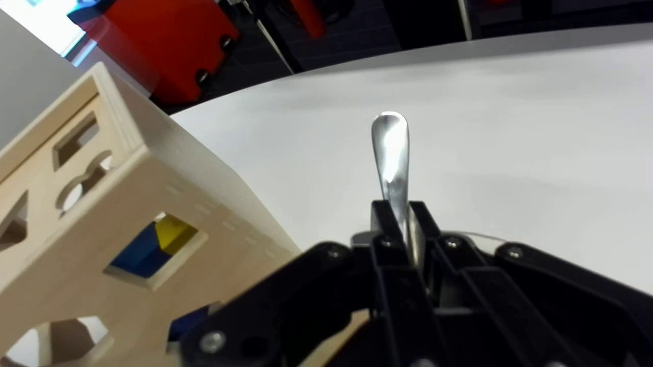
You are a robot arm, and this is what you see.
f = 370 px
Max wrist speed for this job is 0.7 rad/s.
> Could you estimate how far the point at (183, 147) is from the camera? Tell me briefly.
8.7 in from the camera.
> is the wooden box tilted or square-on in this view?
It's tilted in the view.
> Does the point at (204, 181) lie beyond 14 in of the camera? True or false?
False.
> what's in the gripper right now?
a shiny metal utensil with a rounded end
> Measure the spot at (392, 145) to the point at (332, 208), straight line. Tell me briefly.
Close to 4.1 in.
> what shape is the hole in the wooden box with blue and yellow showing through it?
It's a four-sided, roughly rectangular hole.
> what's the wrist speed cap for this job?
0.7 rad/s
